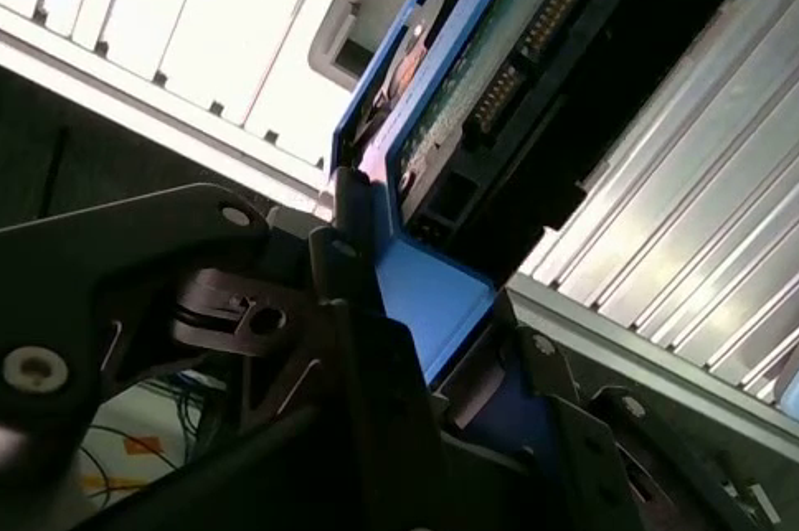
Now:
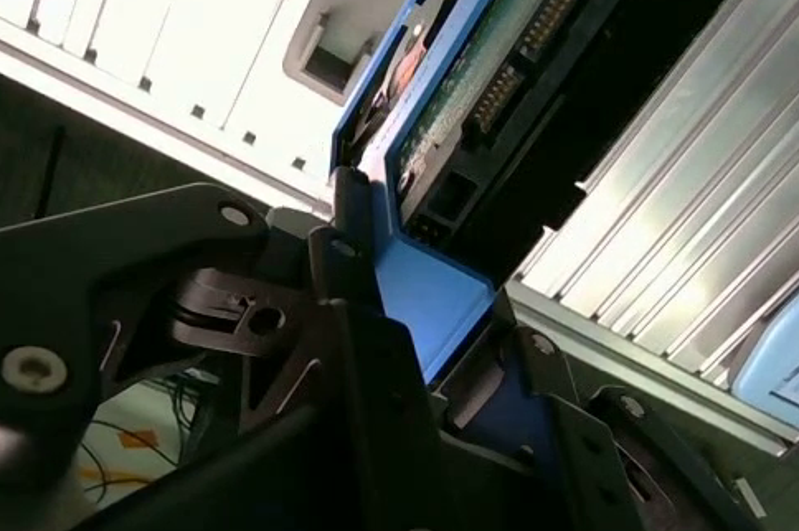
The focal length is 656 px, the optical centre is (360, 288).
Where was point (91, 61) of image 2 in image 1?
[102, 55]
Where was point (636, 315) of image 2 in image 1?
[677, 325]
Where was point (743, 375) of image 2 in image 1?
[793, 388]
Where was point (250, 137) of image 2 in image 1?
[271, 135]
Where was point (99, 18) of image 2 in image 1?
[111, 8]
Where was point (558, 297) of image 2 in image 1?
[595, 306]
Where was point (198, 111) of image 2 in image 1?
[217, 108]
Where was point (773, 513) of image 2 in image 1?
[787, 519]
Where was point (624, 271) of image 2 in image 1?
[666, 278]
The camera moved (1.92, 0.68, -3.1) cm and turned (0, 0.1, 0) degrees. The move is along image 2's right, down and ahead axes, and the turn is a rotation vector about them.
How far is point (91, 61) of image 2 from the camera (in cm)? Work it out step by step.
In image 1: (102, 55)
Lens distortion: small
Without the rotation = (102, 55) rotated by (0, -0.1, 0) degrees = (101, 55)
Disparity in x = 101 - 91 = 10 px
Pixels from centre = 101 - 360 = -259 px
Depth = (focal length * move right - pixels from centre * move ahead) / disparity = (656 * 1.92 - (-259) * (-3.1)) / 10 = (1259.52 - 802.9) / 10 = 456.62 / 10 = 45.7 cm
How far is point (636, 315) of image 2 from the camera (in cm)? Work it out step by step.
In image 1: (677, 325)
Lens distortion: small
Without the rotation = (677, 325) rotated by (0, -0.1, 0) degrees = (676, 325)
Disparity in x = 676 - 636 = 40 px
Pixels from centre = 676 - 360 = 316 px
Depth = (focal length * move right - pixels from centre * move ahead) / disparity = (656 * 1.92 - 316 * (-3.1)) / 40 = (1259.52 - (-979.6)) / 40 = 2239.12 / 40 = 56.0 cm
